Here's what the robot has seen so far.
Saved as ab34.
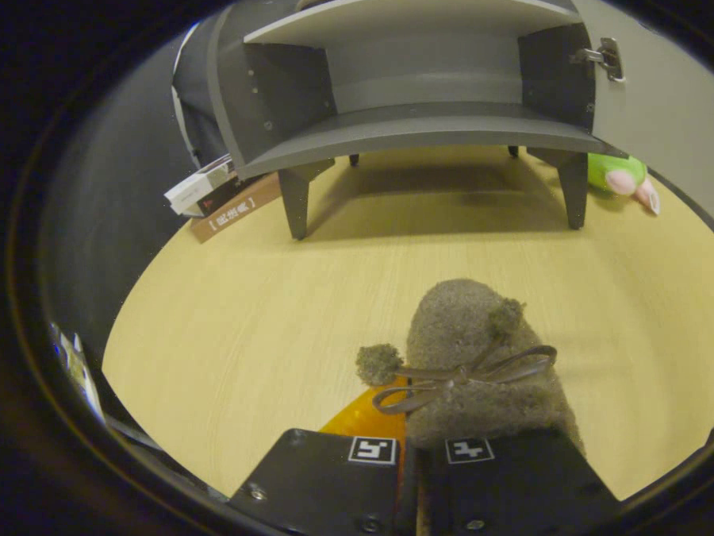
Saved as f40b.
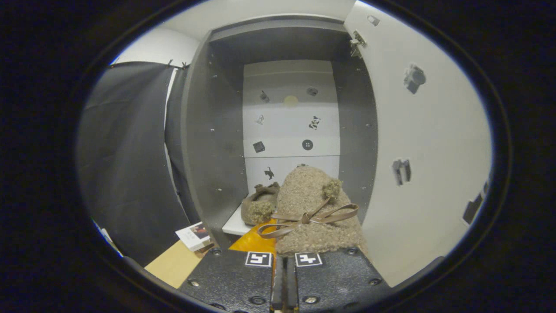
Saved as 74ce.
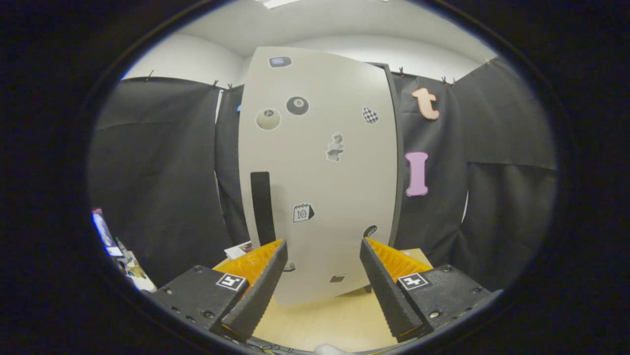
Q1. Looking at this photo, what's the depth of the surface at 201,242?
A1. 32.7in.

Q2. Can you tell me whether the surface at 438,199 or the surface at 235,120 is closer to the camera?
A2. The surface at 438,199.

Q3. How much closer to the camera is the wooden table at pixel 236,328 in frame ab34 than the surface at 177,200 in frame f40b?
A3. 21.3in.

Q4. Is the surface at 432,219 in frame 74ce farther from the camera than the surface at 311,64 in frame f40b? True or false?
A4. True.

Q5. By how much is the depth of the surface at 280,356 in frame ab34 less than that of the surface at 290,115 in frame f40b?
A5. 11.1in.

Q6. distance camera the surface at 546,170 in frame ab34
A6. 13.5in.

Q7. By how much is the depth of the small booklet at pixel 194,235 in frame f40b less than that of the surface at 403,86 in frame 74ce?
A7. 10.8in.

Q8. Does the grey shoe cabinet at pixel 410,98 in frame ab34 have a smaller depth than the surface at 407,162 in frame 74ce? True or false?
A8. True.

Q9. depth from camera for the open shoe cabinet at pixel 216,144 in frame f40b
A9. 12.7in.

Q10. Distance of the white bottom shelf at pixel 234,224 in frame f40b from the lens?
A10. 12.4in.

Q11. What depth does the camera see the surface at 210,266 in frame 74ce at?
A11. 33.5in.

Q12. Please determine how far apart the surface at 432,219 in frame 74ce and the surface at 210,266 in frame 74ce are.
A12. 63.2in.

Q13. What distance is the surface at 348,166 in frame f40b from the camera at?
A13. 15.4in.

